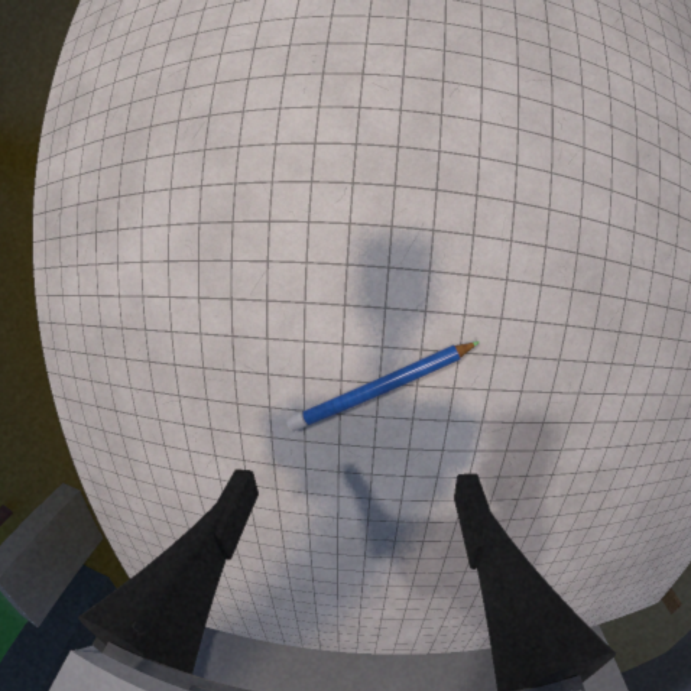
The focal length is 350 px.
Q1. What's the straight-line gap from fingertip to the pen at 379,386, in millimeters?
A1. approx. 75 millimeters

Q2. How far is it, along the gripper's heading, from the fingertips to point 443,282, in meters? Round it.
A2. approx. 0.08 meters

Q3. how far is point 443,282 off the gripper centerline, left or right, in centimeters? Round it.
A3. 4 centimeters to the right

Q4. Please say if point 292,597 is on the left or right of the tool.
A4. left

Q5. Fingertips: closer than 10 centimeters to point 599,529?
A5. no

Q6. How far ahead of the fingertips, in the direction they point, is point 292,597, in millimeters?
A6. approx. 77 millimeters

